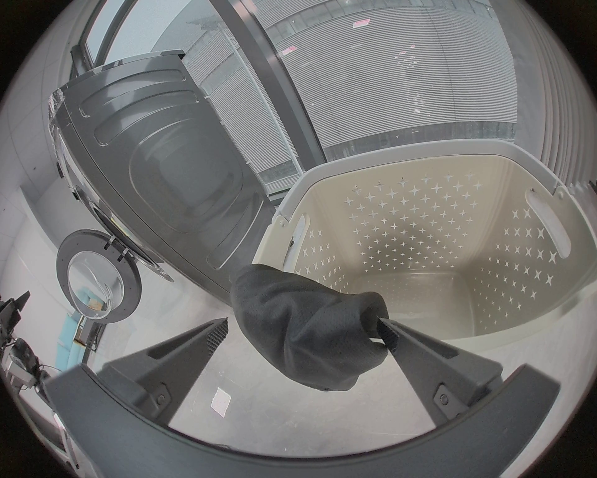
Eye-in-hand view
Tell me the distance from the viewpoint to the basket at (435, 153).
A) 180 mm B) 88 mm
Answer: A
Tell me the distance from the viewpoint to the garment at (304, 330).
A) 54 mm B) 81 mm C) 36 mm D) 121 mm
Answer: B
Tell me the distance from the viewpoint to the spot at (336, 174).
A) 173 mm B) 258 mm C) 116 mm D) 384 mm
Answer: B
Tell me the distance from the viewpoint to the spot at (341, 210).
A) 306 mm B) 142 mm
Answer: A
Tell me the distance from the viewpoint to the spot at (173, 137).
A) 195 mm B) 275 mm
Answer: B
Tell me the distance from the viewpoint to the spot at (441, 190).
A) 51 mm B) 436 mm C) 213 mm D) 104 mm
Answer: C
